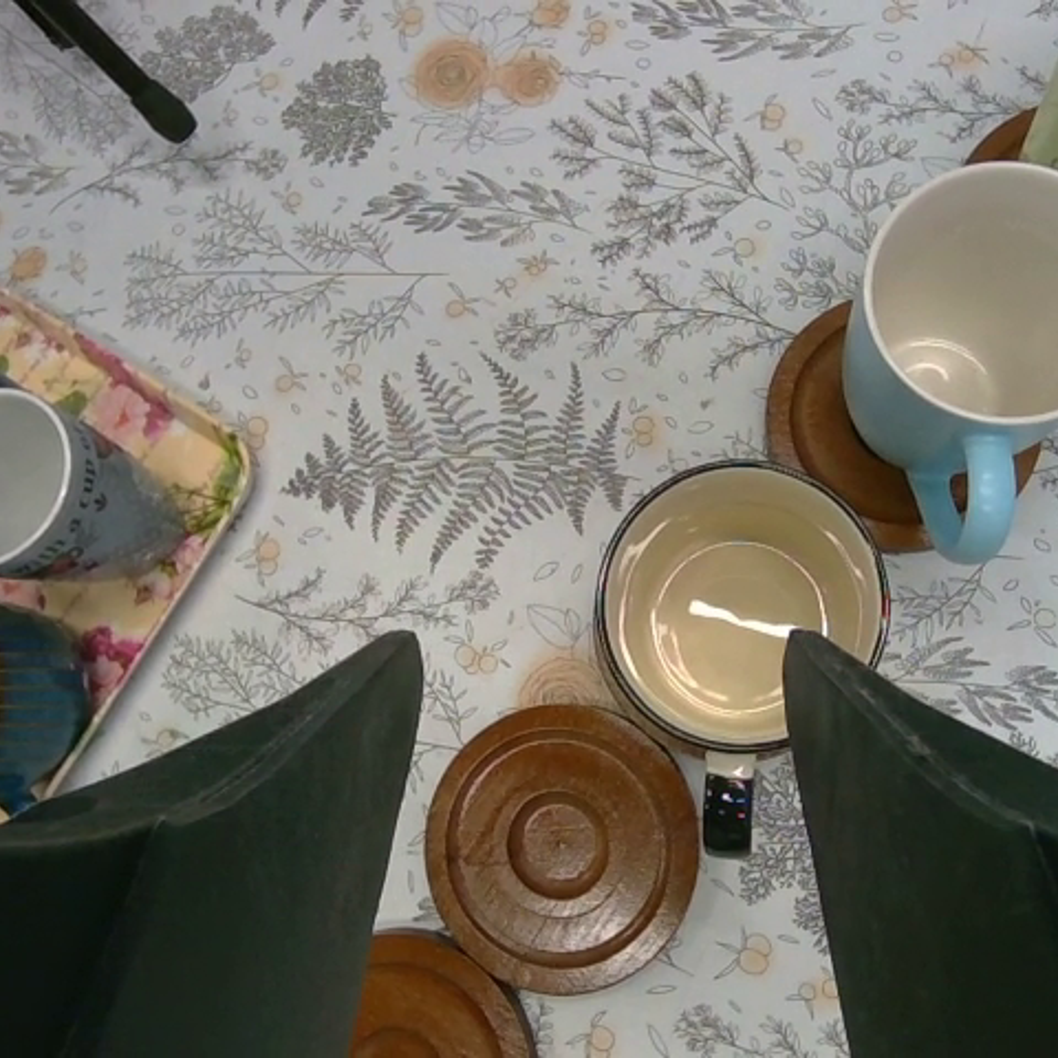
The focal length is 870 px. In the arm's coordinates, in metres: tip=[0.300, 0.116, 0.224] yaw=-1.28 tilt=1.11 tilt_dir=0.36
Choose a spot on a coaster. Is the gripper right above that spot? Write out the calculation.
Coaster: at (560, 816)
Where the gripper would land: (678, 699)
Gap right in the image ~ -0.049 m
Gap up in the image ~ -0.044 m
Image right, in the arm's axes = (cos(yaw), sin(yaw)) = (cos(-1.28), sin(-1.28)) = (0.287, -0.958)
Image up, in the arm's axes = (-sin(yaw), cos(yaw)) = (0.958, 0.287)
Move = gap right * image right + gap up * image up = -0.049 * (0.287, -0.958) + (-0.044) * (0.958, 0.287) = (-0.056, 0.034) m
Target = tip + move = (0.300, 0.116) + (-0.056, 0.034) = (0.244, 0.150) m
Length of the move = sqrt((-0.056)**2 + 0.034**2) = 0.066 m
Lined up (within 0.02 m)? 0.066 >= 0.02, so no
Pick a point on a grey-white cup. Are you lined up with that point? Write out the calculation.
Grey-white cup: at (18, 494)
Where the gripper would land: (678, 699)
Gap right in the image ~ -0.261 m
Gap up in the image ~ 0.080 m
Image right, in the arm's axes = (cos(yaw), sin(yaw)) = (cos(-1.28), sin(-1.28)) = (0.287, -0.958)
Image up, in the arm's axes = (-sin(yaw), cos(yaw)) = (0.958, 0.287)
Move = gap right * image right + gap up * image up = -0.261 * (0.287, -0.958) + 0.080 * (0.958, 0.287) = (0.002, 0.273) m
Target = tip + move = (0.300, 0.116) + (0.002, 0.273) = (0.302, 0.389) m
Length of the move = sqrt(0.002**2 + 0.273**2) = 0.273 m
Lined up (within 0.02 m)? 0.273 >= 0.02, so no
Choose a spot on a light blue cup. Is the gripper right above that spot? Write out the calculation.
Light blue cup: at (1001, 309)
Where the gripper would land: (678, 699)
Gap right in the image ~ 0.121 m
Gap up in the image ~ 0.137 m
Image right, in the arm's axes = (cos(yaw), sin(yaw)) = (cos(-1.28), sin(-1.28)) = (0.287, -0.958)
Image up, in the arm's axes = (-sin(yaw), cos(yaw)) = (0.958, 0.287)
Move = gap right * image right + gap up * image up = 0.121 * (0.287, -0.958) + 0.137 * (0.958, 0.287) = (0.166, -0.077) m
Target = tip + move = (0.300, 0.116) + (0.166, -0.077) = (0.466, 0.039) m
Length of the move = sqrt(0.166**2 + (-0.077)**2) = 0.183 m
Lined up (within 0.02 m)? 0.183 >= 0.02, so no
